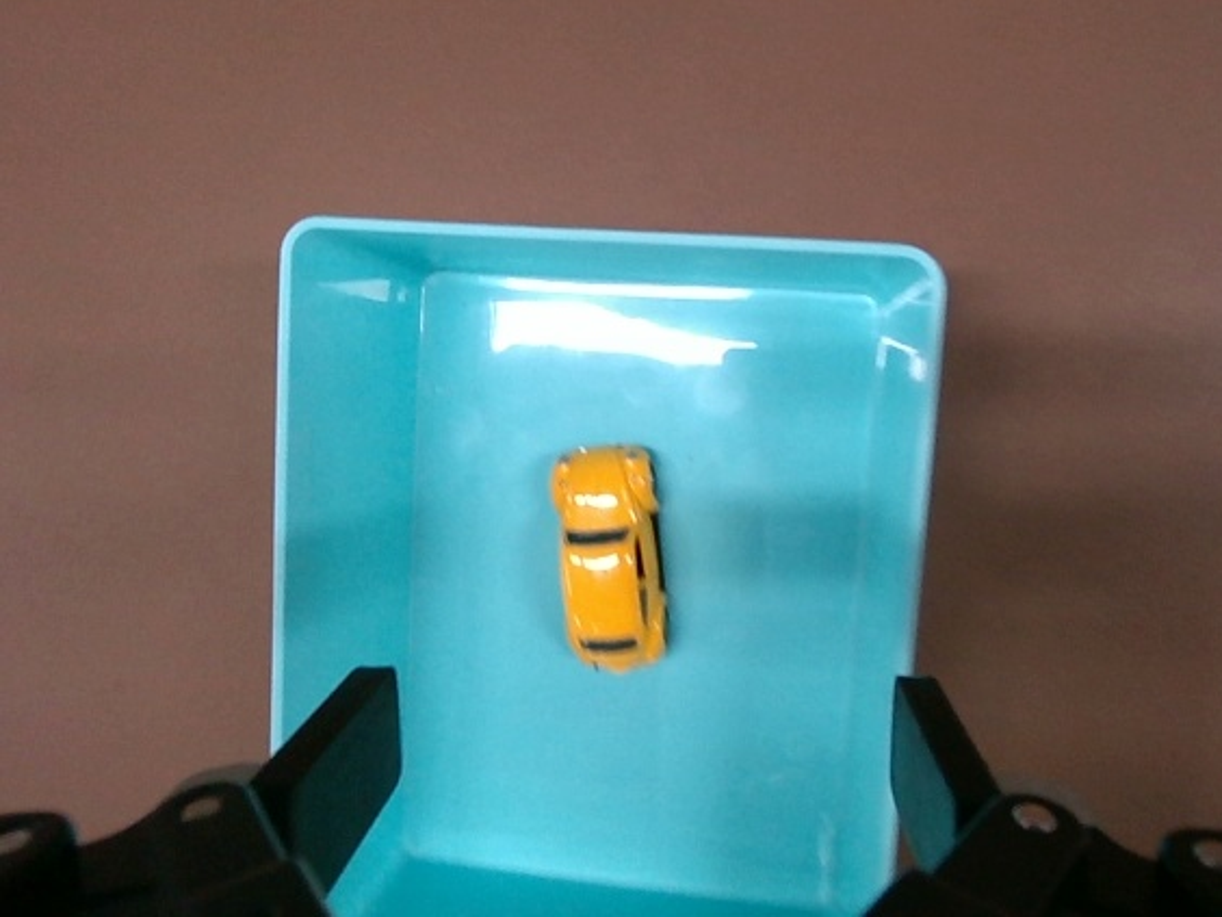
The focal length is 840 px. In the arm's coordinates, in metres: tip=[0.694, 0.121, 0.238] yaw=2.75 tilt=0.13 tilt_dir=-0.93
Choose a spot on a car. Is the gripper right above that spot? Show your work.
Car: at (607, 556)
Where the gripper would land: (734, 523)
Error right in the image ≈ -0.053 m
Error up in the image ≈ -0.008 m
Image right, in the arm's axes = (cos(yaw), sin(yaw)) = (cos(2.75), sin(2.75)) = (-0.924, 0.382)
Image up, in the arm's axes = (-sin(yaw), cos(yaw)) = (-0.382, -0.924)
Move = error right · image right + error up · image up = -0.053 · (-0.924, 0.382) + (-0.008) · (-0.382, -0.924) = (0.052, -0.013) m
Goal = tip + move = (0.694, 0.121) + (0.052, -0.013) = (0.746, 0.108) m
Length of the move = √(0.052² + (-0.013)²) = 0.054 m
Lined up (within 0.02 m)? 0.054 ≥ 0.02, so no
